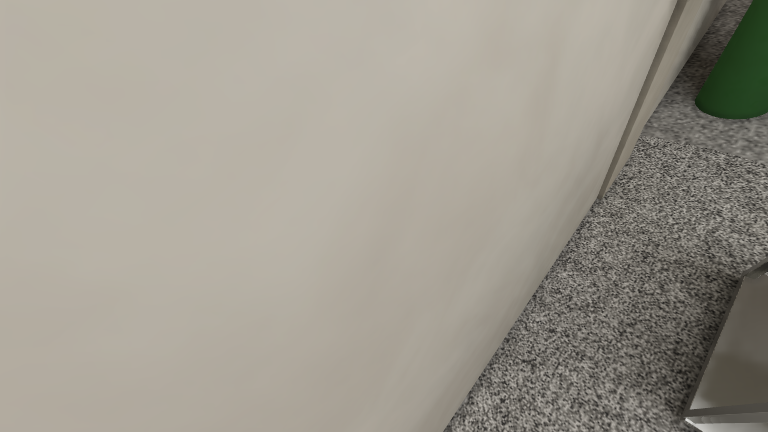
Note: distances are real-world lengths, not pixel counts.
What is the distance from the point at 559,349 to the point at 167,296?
1231 millimetres

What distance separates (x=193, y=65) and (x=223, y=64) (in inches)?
0.42

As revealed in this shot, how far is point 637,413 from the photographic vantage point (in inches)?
34.02

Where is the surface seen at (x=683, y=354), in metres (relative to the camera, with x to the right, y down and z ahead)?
(0.962, 0.445, 0.906)

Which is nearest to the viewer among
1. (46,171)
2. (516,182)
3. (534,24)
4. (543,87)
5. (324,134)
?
(46,171)

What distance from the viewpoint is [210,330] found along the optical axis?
6.37 inches

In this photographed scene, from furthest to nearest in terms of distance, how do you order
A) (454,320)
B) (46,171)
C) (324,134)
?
1. (454,320)
2. (324,134)
3. (46,171)

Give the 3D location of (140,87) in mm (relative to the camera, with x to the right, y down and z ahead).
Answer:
(-86, -46, 100)

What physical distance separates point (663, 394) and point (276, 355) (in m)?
1.233

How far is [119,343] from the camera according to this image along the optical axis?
13.1 cm

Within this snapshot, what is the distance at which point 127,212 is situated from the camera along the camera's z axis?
11.2 cm

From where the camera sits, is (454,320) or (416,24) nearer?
(416,24)

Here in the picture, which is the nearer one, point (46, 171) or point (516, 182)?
point (46, 171)

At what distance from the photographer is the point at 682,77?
4.999 feet

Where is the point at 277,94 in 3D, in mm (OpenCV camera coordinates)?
(-50, -57, 133)

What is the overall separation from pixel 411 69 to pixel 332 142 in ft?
0.243

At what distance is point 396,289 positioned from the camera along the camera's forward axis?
300 mm

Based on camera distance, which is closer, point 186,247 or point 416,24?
point 186,247

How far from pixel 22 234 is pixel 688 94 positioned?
88.81 inches

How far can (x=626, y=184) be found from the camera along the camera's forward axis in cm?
128.6

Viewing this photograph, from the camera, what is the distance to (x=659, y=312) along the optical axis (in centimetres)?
98.6

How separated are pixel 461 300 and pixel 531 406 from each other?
0.778 meters

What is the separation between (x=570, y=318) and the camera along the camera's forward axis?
41.75 inches
